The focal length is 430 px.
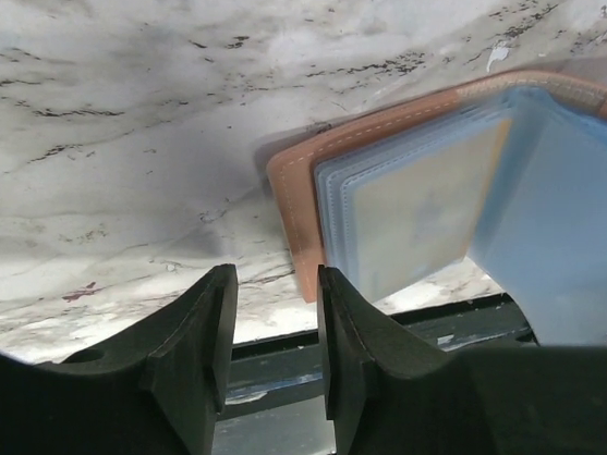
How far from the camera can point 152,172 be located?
114mm

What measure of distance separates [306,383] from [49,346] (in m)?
0.204

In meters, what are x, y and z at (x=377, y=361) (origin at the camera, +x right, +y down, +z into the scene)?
(0.012, 0.022, 0.069)

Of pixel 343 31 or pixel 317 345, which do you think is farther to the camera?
pixel 317 345

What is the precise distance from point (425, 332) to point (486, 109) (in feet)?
0.780

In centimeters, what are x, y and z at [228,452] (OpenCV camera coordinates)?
(-8.6, 25.8, 48.8)

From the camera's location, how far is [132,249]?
13.9 centimetres

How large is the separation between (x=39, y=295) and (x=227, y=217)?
7.1cm

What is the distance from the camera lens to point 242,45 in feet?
0.302

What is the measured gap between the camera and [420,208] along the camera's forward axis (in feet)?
0.499

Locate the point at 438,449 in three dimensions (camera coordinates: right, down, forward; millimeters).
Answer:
(13, 22, 42)

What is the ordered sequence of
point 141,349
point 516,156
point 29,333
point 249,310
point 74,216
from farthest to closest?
point 249,310
point 29,333
point 516,156
point 74,216
point 141,349

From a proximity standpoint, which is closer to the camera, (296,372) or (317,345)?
(317,345)

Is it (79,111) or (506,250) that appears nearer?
(79,111)

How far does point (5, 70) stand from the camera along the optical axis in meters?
0.081

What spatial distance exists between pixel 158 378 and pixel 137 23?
0.066 m

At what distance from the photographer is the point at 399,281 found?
190 mm

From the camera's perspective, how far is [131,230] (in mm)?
131

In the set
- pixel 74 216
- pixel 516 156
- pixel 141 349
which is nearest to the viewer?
pixel 141 349

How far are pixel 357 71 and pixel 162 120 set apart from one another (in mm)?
50

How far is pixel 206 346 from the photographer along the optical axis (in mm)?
102

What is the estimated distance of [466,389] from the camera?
0.035 meters

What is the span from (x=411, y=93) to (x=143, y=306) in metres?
0.129
